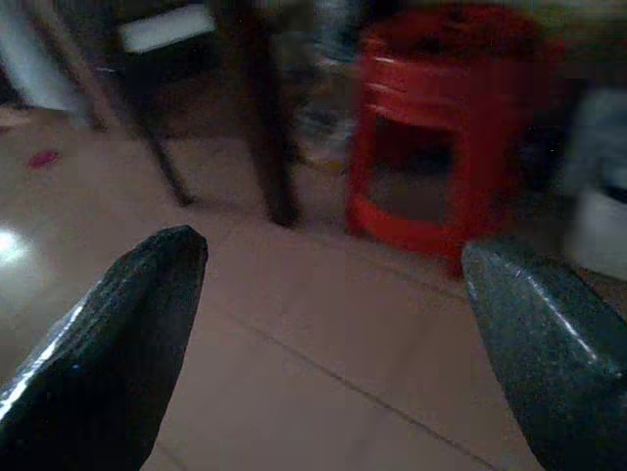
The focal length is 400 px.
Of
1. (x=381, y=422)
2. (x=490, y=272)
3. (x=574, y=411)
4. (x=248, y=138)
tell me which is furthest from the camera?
(x=248, y=138)

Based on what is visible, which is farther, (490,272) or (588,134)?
(588,134)

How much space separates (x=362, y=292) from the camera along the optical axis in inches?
34.84

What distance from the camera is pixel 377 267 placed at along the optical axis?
92.1 centimetres

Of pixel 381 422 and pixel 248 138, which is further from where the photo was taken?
pixel 248 138

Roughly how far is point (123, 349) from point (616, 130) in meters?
0.990

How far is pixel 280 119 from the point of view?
882mm

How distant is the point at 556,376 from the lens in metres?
0.065

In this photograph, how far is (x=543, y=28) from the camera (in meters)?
0.748

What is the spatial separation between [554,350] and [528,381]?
0.011m

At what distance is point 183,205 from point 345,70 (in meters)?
0.606

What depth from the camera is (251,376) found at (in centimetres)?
80.4

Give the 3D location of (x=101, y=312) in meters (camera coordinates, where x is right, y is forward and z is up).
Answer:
(-0.034, 0.063, -0.013)

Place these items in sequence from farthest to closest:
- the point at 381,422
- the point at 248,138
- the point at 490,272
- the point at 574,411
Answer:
the point at 248,138 > the point at 381,422 > the point at 490,272 > the point at 574,411

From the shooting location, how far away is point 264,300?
2.982 feet

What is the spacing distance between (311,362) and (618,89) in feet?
2.779

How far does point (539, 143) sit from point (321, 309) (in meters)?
0.653

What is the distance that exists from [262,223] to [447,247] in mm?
492

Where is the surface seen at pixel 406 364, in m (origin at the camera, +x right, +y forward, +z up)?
(0.181, 0.773, -0.263)

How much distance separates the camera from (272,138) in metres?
0.880

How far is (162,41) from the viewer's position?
933 millimetres

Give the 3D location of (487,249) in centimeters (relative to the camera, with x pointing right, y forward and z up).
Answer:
(3.8, 8.7, -0.4)
